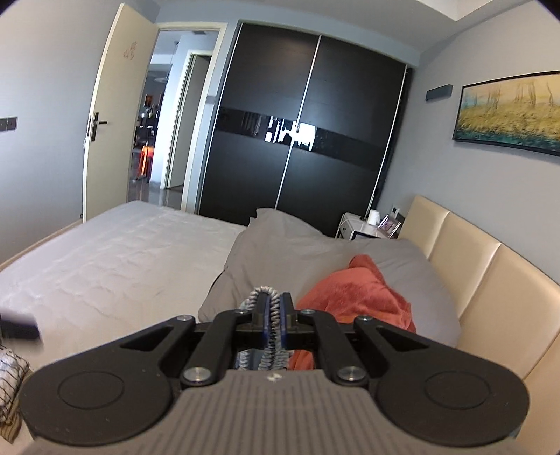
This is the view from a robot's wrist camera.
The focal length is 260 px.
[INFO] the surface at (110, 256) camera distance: 1.05 meters
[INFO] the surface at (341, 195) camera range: 2.49 meters
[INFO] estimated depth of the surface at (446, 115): 1.43 meters
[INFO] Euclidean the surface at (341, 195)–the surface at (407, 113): 1.06 meters
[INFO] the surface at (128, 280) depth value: 0.95 meters
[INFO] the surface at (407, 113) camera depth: 2.09 meters
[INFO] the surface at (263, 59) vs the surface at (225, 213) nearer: the surface at (263, 59)
